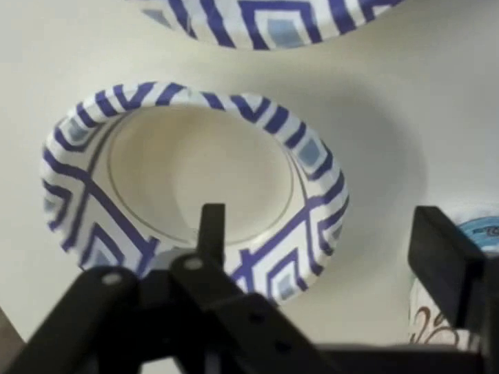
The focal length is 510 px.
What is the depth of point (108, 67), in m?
0.25
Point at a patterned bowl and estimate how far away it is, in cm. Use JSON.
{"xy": [160, 148], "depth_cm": 26.8}
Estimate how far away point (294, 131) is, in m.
0.19
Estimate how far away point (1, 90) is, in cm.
27.2
